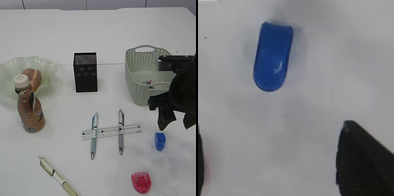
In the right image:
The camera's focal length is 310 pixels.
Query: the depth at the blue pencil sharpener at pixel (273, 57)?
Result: The depth is 17.7 cm.
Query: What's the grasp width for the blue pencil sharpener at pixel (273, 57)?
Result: 1.9 cm wide.
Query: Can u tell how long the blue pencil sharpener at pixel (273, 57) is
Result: I make the blue pencil sharpener at pixel (273, 57) about 4.0 cm.
